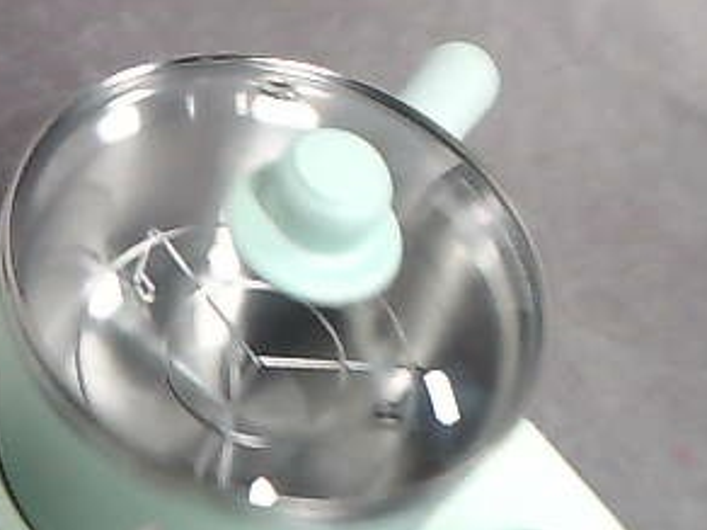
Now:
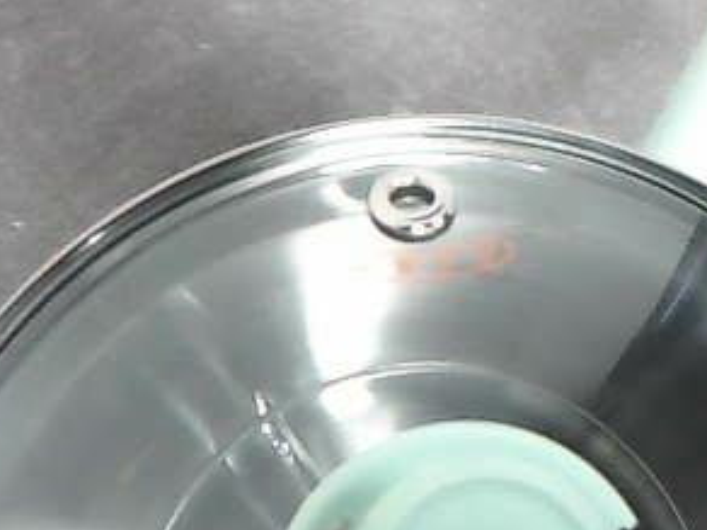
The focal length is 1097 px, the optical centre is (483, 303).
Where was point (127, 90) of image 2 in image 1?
[12, 110]
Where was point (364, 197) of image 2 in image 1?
[258, 81]
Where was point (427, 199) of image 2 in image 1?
[285, 92]
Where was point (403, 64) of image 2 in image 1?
hidden
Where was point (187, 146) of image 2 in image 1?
hidden
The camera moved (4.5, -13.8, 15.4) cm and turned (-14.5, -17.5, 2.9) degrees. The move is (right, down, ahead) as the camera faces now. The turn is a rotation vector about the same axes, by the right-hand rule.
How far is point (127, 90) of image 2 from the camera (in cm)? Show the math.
Same point in image 1: (12, 110)
Lens distortion: small
With the camera's turn undone = (12, 110) rotated by (14.5, 17.5, -2.9) degrees = (338, -152)
Parallax in y = -152 − 90 = -242 px
Pixels from centre = -152 − 303 = -455 px
Depth = (focal length × move down − pixels from centre × move ahead) / parallax = (1097 × (-13.8) − (-455) × 15.4) / (-242) = (-15138.6 − (-7007)) / (-242) = -8131.6 / (-242) = 33.6 cm
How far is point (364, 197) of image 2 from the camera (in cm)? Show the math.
Same point in image 1: (258, 81)
Lens distortion: small
With the camera's turn undone = (258, 81) rotated by (14.5, 17.5, -2.9) degrees = (574, -221)
Parallax in y = -221 − 197 = -418 px
Pixels from centre = -221 − 303 = -524 px
Depth = (focal length × move down − pixels from centre × move ahead) / parallax = (1097 × (-13.8) − (-524) × 15.4) / (-418) = (-15138.6 − (-8069.6)) / (-418) = -7069 / (-418) = 16.9 cm
